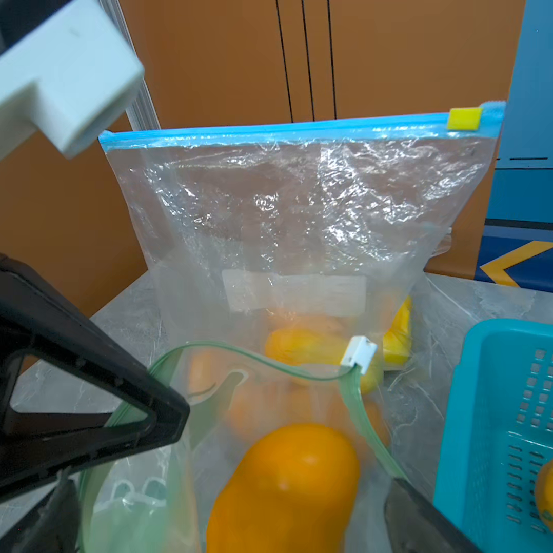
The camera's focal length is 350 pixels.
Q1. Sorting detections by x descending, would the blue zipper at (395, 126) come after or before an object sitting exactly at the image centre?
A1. before

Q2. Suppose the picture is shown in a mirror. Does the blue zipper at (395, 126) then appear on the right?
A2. no

